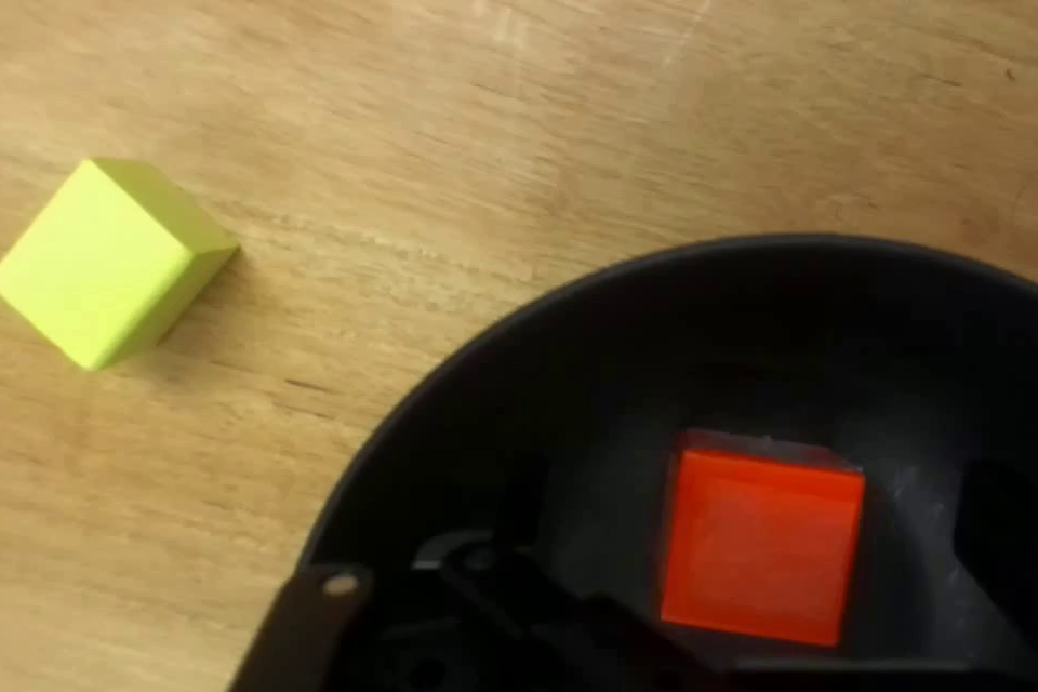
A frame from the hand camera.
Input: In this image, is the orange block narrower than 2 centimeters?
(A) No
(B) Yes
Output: (A)
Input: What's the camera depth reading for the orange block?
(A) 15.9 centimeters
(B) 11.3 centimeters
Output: (A)
